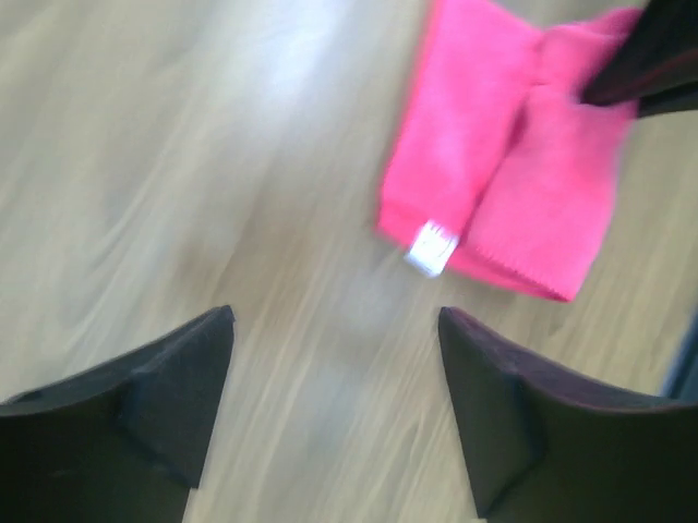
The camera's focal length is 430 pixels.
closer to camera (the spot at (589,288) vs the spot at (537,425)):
the spot at (537,425)
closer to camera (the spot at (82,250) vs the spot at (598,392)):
the spot at (598,392)
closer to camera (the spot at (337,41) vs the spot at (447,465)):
the spot at (337,41)
